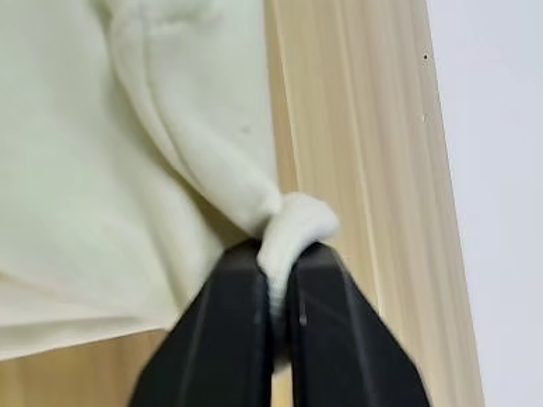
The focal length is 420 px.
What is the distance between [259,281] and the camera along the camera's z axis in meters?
0.071

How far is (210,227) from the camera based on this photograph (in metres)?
0.087

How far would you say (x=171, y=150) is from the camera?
86 mm

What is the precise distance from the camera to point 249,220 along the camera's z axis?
0.274ft

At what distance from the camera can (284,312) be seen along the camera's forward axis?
0.073m

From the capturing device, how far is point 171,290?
8.9 centimetres

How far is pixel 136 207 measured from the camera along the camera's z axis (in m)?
0.089

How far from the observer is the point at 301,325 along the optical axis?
2.48 inches

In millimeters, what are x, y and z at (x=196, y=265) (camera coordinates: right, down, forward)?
(-15, 13, 86)

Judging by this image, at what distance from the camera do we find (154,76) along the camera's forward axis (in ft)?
0.292

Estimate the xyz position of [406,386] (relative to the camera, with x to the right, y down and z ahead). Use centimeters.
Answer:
(1.8, 2.5, 5.9)

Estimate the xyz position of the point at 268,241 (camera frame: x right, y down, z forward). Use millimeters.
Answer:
(-1, 7, 79)
